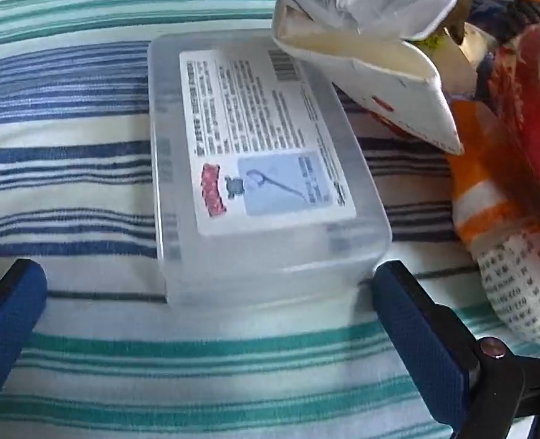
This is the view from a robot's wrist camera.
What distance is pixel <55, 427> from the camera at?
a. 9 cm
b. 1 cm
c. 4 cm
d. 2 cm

a. 9 cm

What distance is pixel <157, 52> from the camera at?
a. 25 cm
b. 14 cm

b. 14 cm

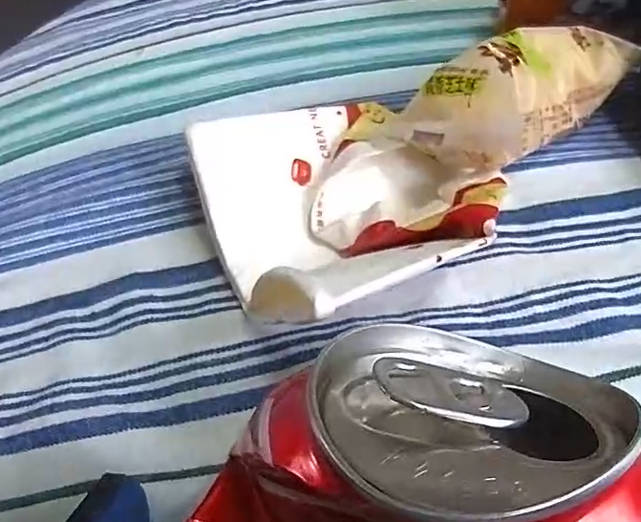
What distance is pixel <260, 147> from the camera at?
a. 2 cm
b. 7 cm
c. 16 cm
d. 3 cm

c. 16 cm

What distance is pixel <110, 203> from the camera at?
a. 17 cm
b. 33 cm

a. 17 cm

